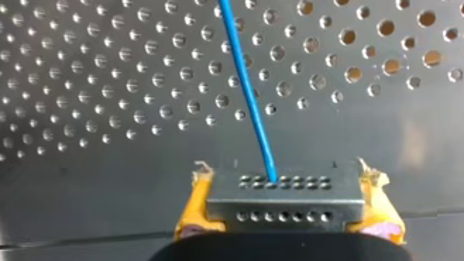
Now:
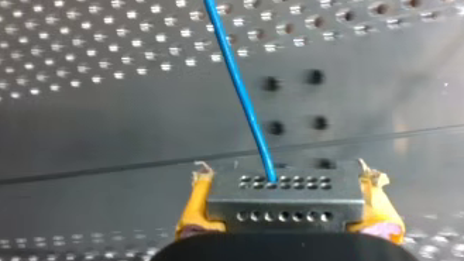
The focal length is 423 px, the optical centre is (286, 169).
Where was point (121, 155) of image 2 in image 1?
hidden
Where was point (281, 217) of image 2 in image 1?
moved
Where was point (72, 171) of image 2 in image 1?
hidden
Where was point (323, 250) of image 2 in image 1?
on the gripper
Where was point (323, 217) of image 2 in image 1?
moved
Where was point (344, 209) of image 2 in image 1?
moved
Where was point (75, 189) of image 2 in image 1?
hidden
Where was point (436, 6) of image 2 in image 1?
out of view
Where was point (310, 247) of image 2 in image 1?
on the gripper
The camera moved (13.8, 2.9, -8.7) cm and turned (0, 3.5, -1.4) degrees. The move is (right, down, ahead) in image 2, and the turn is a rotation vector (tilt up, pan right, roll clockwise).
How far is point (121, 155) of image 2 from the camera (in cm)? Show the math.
Match in image 1: hidden, so can't triangulate
Depth by eye ≈ 33.4 cm
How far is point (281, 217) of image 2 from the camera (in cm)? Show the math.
Match in image 1: it moved, so can't triangulate
Depth by eye ≈ 11.3 cm
